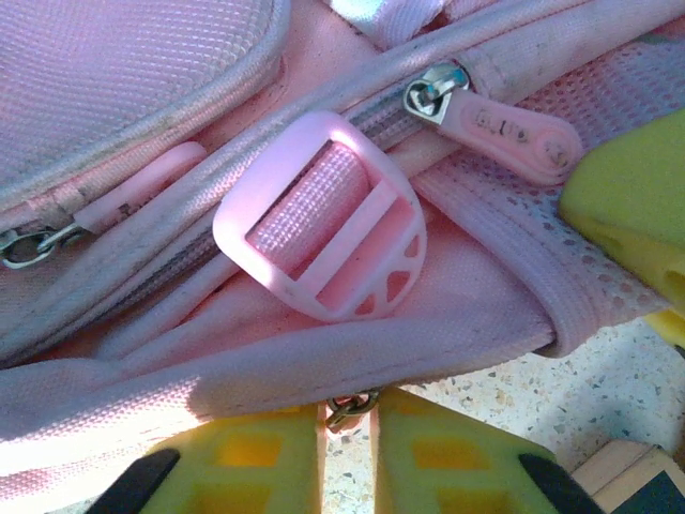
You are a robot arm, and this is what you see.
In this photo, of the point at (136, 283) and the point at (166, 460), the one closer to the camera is the point at (166, 460).
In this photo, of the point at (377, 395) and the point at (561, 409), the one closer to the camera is the point at (377, 395).
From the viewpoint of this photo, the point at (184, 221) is 91 mm away.
